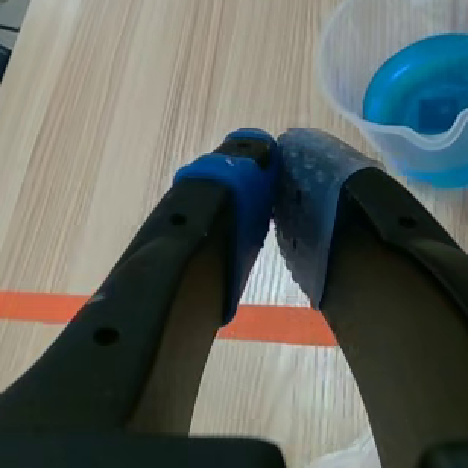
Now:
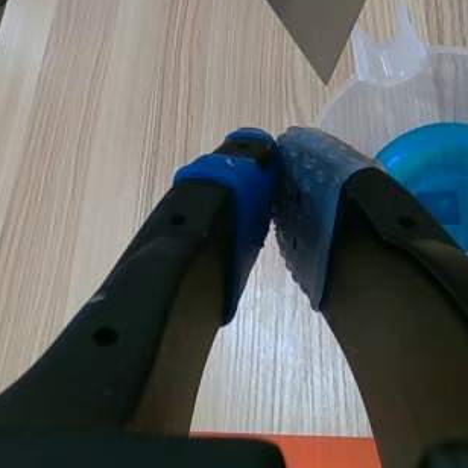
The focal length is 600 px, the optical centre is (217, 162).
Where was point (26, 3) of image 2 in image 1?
out of view
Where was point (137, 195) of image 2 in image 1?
[165, 101]
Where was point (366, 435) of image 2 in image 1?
hidden
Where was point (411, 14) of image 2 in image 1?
out of view
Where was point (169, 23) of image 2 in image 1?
out of view
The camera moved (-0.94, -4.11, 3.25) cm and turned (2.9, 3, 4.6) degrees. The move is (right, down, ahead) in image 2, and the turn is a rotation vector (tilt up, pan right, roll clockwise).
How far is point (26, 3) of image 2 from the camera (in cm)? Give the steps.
Same point in image 1: out of view, so can't triangulate
Depth ~ 60.4 cm
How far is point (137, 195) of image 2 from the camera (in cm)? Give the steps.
Same point in image 1: (165, 101)
Lens distortion: small
With the camera's turn undone = (165, 101) rotated by (-2.9, -3, -4.6) degrees = (130, 137)
Disparity in y = 137 - 195 = -58 px
Pixels from centre = 137 - 162 = -25 px
Depth = (focal length * move down - pixels from centre * move ahead) / disparity = (600 * (-4.11) - (-25) * 3.25) / (-58) = (-2466 - (-81.25)) / (-58) = -2384.75 / (-58) = 41.1 cm
